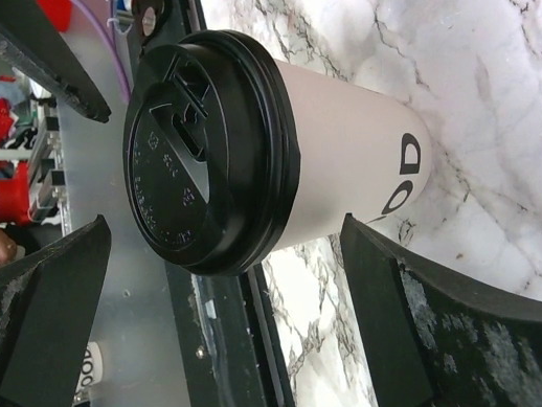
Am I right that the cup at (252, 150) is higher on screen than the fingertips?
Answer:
Yes
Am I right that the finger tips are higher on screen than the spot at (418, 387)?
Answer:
Yes
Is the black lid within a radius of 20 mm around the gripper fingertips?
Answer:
No
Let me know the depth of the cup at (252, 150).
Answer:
About 120 mm
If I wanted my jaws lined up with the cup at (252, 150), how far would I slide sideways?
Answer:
Right: 10 mm
